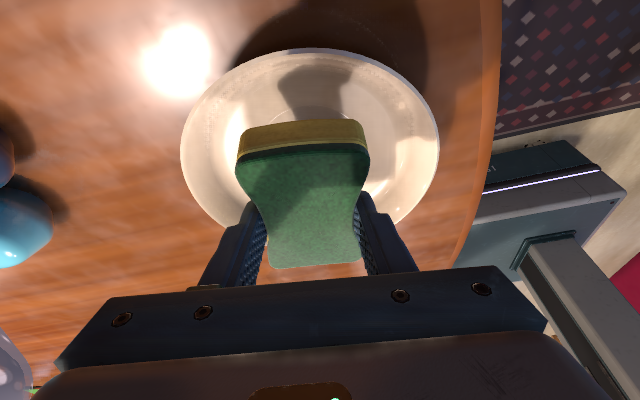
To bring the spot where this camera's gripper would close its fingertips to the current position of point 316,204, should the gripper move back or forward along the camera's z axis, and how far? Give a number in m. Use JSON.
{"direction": "back", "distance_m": 0.022}

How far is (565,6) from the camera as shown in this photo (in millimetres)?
582

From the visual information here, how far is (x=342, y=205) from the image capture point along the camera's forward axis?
0.465ft

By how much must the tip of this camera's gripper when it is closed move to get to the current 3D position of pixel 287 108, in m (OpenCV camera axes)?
(-0.015, -0.067, 0.017)

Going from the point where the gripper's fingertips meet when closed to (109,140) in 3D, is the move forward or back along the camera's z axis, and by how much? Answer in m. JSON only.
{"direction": "forward", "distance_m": 0.035}

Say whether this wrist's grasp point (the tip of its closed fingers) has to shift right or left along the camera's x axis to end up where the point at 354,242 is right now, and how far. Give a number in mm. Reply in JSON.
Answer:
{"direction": "right", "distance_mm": 28}

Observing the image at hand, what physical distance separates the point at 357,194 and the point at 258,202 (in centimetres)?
5.0

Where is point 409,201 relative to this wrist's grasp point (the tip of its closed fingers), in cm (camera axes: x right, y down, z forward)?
(7.7, -0.5, 4.7)

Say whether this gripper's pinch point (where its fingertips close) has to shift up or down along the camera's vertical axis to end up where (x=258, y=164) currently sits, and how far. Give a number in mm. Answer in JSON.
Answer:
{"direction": "up", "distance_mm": 22}

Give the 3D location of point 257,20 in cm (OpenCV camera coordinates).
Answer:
(-3.5, -10.0, 15.0)

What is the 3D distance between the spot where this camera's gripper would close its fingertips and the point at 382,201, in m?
0.090

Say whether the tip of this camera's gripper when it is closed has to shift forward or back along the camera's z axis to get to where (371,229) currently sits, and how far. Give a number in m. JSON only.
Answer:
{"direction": "back", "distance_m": 0.043}

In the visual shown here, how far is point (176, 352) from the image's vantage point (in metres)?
0.059

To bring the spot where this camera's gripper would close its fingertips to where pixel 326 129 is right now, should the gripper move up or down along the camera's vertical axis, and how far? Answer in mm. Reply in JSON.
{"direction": "up", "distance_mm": 40}

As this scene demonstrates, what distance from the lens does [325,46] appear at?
0.530 feet

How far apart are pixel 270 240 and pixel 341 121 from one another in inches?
3.08

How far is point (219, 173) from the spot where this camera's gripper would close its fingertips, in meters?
0.083

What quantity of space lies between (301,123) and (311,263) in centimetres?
9.6

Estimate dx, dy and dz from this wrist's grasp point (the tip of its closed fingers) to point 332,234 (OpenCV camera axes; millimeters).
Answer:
(14, 15, -3)

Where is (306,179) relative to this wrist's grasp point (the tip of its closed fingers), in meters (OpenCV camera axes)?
(0.000, -0.016, -0.034)
